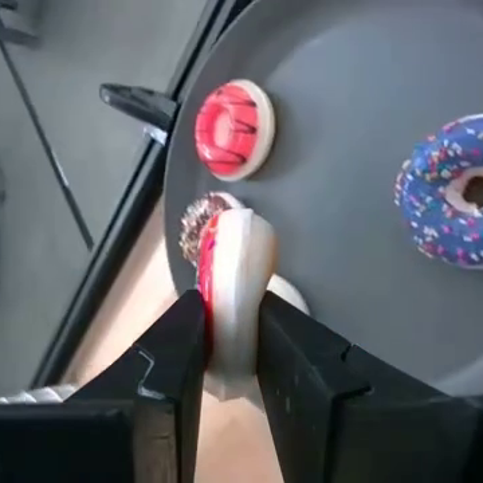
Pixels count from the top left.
the red donut how wide
4.6 cm
Of the cream underside and the red donut, which is a longer way from the camera?
the red donut
What's the straight distance from the red donut at (235, 128) over to the cream underside at (248, 275)?
13.1 cm
